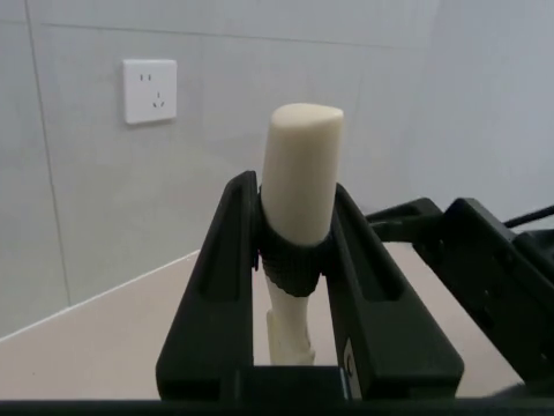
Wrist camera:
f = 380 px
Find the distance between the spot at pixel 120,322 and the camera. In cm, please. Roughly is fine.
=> About 57 centimeters.
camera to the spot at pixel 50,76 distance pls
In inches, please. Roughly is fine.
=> About 17 inches.
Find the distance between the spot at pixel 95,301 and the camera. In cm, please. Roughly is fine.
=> About 61 centimeters.
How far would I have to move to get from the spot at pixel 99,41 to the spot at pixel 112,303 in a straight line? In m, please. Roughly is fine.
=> About 0.40 meters.
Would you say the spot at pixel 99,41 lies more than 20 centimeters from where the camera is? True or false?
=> True.
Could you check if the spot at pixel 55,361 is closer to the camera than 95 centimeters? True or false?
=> True.
